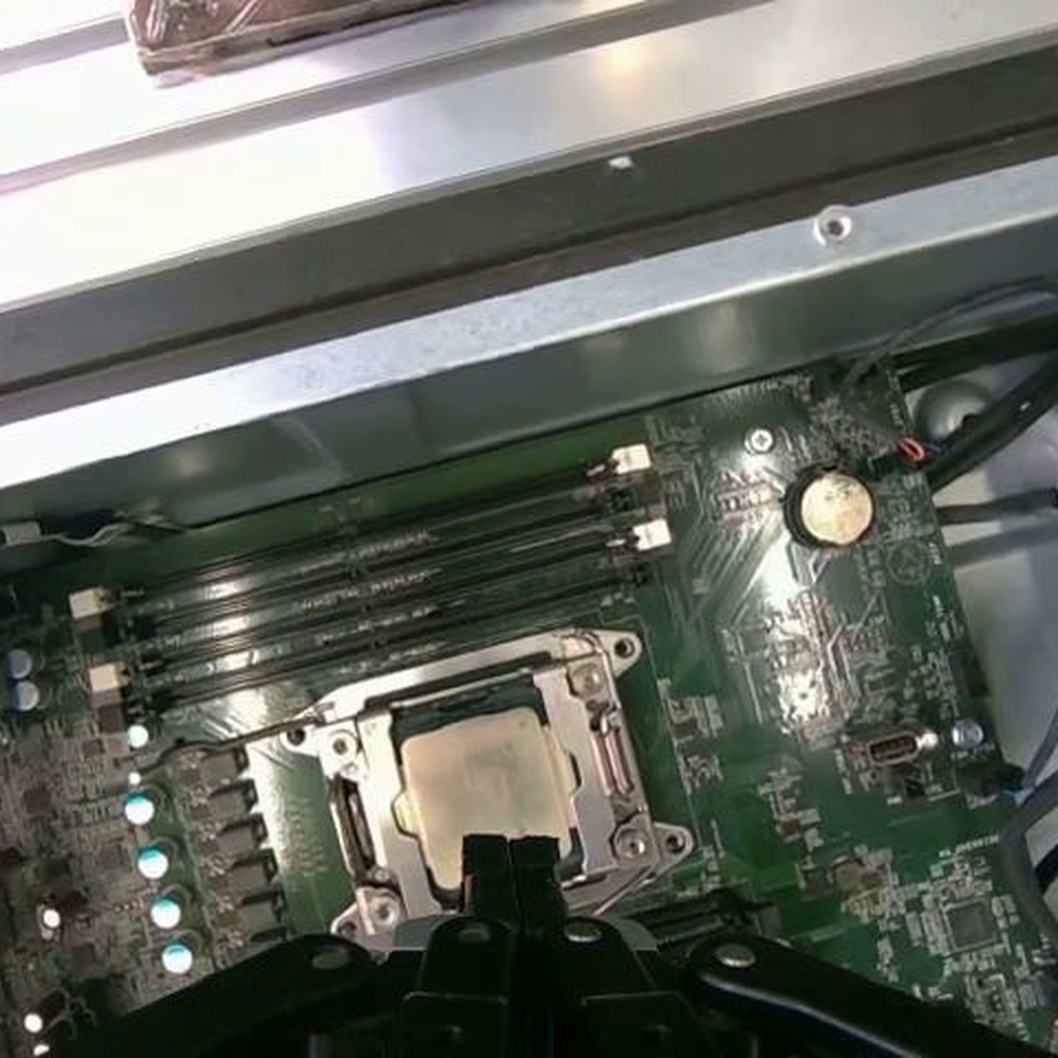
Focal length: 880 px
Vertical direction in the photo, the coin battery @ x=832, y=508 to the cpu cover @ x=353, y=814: down.
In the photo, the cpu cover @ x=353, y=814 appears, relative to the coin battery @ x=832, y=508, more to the left.
